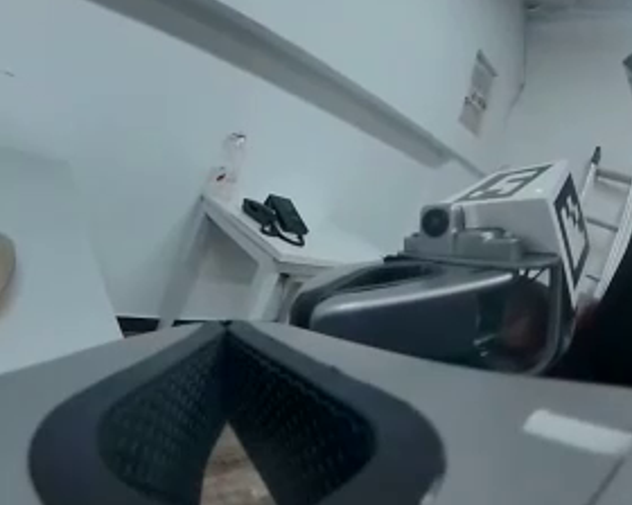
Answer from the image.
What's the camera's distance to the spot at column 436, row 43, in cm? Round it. Approximately 172 cm.
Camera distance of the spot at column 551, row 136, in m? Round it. Approximately 2.44 m.
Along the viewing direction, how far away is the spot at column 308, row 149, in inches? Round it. Approximately 62 in.
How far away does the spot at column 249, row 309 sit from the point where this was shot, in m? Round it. Approximately 1.06 m.
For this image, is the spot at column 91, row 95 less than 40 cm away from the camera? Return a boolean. False
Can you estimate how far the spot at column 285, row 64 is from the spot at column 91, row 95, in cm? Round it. Approximately 82 cm.
